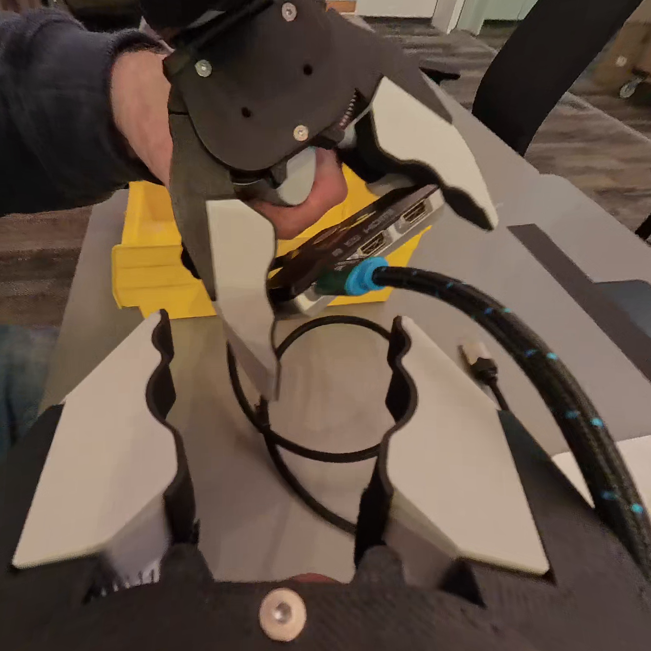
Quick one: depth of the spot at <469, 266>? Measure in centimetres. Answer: 52.0
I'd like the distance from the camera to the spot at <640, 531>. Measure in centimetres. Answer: 7.0
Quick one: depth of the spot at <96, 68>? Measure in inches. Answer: 8.2
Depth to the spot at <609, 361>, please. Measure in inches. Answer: 17.1
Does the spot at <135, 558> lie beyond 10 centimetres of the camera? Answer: no
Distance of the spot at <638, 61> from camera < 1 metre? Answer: no
